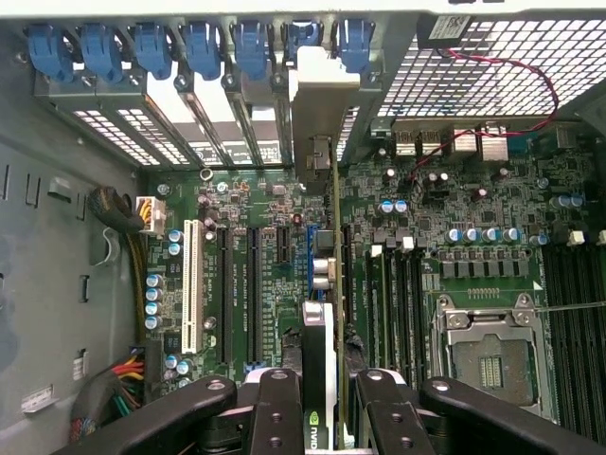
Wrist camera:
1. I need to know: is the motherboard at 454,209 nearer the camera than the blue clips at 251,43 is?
No
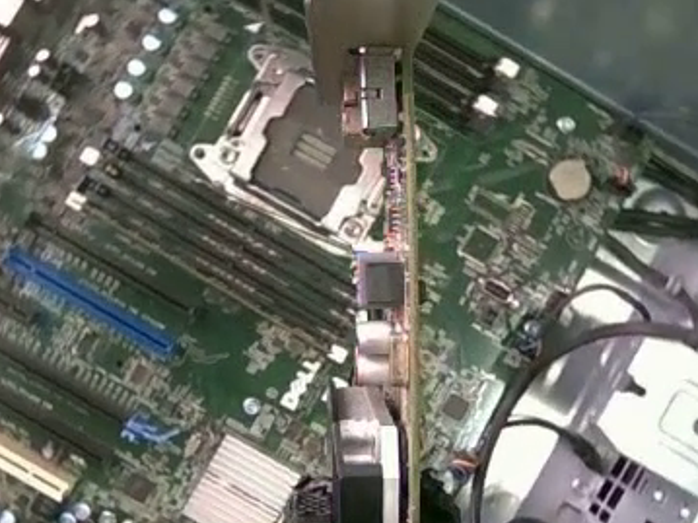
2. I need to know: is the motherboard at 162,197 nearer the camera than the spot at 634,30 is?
No
